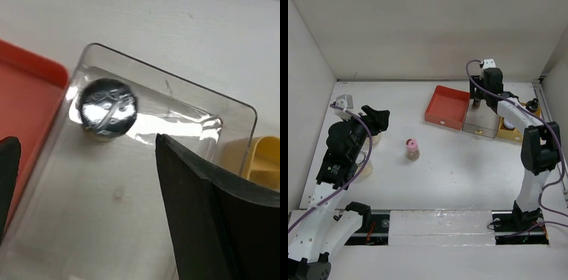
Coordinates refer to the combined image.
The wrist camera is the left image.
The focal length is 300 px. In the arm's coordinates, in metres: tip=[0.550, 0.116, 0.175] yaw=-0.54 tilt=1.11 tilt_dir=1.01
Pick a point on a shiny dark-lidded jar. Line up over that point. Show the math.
Shiny dark-lidded jar: at (109, 109)
Spot straight below the gripper: (87, 158)
Offset right in the image ≈ 0.013 m
Offset up in the image ≈ 0.024 m
Image right, in the arm's axes = (cos(yaw), sin(yaw)) = (cos(-0.54), sin(-0.54)) = (0.858, -0.514)
Image up, in the arm's axes = (-sin(yaw), cos(yaw)) = (0.514, 0.858)
Move = offset right × image right + offset up × image up = 0.013 × (0.858, -0.514) + 0.024 × (0.514, 0.858) = (0.023, 0.014) m
Goal = tip + move = (0.550, 0.116) + (0.023, 0.014) = (0.573, 0.130) m
Length of the move = √(0.023² + 0.014²) = 0.027 m
Lined up to begin with (within 0.02 m)? 0.027 ≥ 0.02, so no
